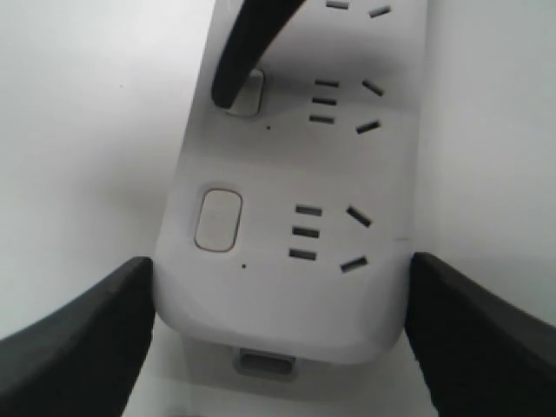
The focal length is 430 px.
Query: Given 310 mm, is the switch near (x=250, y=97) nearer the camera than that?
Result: yes
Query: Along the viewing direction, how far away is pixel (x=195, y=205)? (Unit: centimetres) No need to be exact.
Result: That's 12 cm.
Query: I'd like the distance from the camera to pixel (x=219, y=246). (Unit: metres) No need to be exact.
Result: Looks like 0.12 m.
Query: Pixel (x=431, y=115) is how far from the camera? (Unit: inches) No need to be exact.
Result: That's 6 in.
